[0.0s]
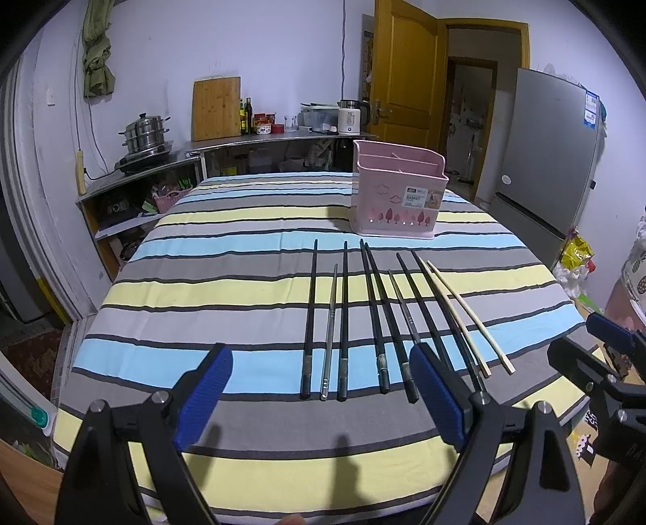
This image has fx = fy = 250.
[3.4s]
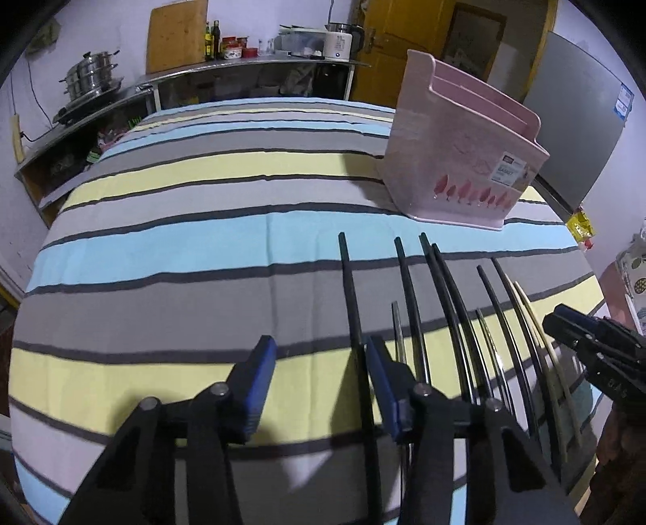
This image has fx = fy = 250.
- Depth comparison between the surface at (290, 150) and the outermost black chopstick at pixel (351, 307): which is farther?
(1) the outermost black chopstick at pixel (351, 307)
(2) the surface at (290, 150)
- (2)
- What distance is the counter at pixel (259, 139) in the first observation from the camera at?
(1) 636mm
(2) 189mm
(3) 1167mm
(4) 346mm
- (3)
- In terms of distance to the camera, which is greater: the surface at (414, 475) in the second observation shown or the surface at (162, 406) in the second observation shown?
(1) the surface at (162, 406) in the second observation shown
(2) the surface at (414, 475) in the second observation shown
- (1)
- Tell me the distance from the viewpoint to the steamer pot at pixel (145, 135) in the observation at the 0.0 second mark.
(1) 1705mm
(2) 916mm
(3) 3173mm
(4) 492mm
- (2)
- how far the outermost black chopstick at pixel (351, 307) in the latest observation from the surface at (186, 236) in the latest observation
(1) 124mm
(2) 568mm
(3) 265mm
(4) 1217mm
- (1)
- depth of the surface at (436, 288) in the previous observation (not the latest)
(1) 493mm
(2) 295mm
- (2)
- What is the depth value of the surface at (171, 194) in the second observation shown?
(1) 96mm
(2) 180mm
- (2)
